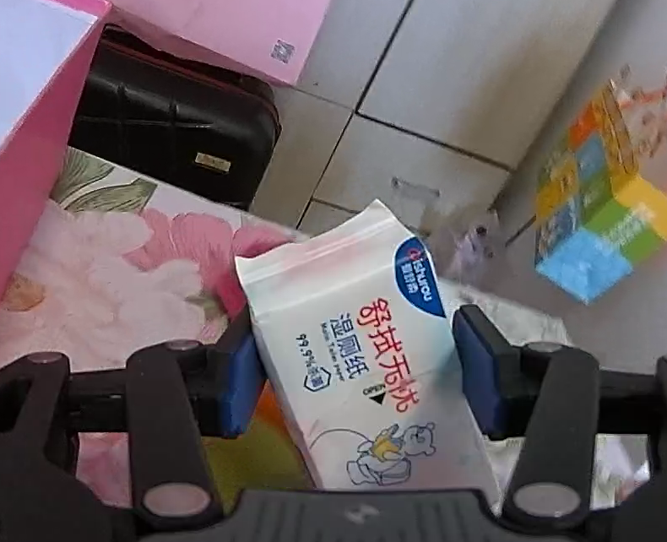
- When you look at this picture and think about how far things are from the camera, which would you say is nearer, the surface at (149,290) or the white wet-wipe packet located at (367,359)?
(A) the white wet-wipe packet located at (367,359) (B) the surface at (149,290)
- (A)
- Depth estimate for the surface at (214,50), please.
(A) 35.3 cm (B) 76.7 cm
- (B)
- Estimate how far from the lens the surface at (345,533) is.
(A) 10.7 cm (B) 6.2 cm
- (B)
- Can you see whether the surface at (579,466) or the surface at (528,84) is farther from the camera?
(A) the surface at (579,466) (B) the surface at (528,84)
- (B)
